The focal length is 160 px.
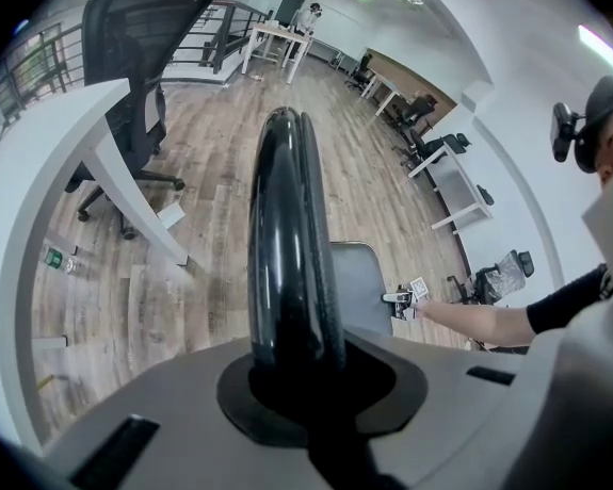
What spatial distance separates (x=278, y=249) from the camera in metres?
0.069

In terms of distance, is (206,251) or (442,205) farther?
(442,205)

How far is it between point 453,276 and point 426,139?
107.60 inches

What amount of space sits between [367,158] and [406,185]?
0.725m

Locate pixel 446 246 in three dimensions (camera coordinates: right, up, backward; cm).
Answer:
(201.1, -1.2, -186.4)

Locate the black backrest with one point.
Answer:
(132, 70)

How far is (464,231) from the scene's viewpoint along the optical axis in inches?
78.09

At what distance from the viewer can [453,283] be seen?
63.65 inches

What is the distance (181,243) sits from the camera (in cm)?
71.7

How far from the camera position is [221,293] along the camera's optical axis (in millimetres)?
717

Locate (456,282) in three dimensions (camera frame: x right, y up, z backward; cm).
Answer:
(184.2, -46.0, -149.1)

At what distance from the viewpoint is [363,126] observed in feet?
7.232

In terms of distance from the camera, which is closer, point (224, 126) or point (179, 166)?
point (179, 166)

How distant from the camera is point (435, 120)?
2.197m

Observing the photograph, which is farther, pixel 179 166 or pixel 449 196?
pixel 449 196

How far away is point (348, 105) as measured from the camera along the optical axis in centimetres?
239.6

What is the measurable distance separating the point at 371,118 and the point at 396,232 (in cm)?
271.9

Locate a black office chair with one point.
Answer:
(135, 45)

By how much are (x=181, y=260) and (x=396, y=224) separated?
5.665 ft
